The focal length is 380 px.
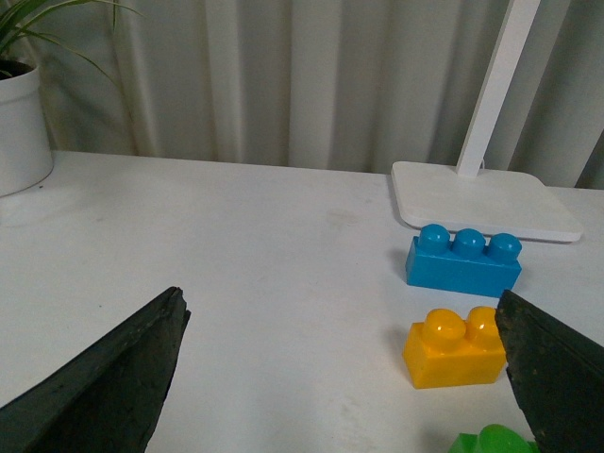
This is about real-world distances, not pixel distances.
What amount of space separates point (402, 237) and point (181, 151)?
17.44 inches

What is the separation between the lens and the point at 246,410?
26.2 centimetres

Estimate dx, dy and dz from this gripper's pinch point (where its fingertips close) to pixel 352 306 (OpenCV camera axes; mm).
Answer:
(37, 51, 250)

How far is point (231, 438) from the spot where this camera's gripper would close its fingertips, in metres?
0.193

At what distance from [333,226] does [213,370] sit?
236mm

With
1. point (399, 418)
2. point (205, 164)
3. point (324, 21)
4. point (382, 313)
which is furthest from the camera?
point (205, 164)

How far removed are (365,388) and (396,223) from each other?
0.250 meters

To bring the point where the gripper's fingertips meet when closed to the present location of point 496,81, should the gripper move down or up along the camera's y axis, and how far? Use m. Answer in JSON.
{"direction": "up", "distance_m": 0.215}

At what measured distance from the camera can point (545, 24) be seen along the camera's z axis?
1.726 ft

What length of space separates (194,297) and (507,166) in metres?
0.550

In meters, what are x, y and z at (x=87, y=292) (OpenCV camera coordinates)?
(-0.203, 0.057, 0.354)

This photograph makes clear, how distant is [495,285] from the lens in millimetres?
360

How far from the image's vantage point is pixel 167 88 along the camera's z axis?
2.041 feet

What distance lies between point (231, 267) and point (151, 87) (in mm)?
385

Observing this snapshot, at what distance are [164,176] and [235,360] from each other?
0.356 m

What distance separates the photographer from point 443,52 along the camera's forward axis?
0.551 metres

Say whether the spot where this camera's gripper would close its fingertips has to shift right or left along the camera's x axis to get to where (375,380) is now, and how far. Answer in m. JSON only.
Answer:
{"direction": "right", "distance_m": 0.045}

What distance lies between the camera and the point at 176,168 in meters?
0.585

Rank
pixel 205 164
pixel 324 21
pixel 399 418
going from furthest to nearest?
pixel 205 164 > pixel 324 21 > pixel 399 418

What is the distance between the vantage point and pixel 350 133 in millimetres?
659

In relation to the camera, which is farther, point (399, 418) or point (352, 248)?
point (352, 248)

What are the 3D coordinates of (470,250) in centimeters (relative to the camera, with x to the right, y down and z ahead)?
(15.6, 1.7, 34.6)

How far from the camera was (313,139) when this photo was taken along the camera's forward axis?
2.096 ft

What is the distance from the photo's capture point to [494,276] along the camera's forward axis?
1.162 feet

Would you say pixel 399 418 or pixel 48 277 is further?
pixel 48 277

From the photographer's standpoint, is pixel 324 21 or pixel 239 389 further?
pixel 324 21

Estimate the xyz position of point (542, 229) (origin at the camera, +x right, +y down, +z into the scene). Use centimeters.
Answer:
(29.2, -0.3, 45.3)
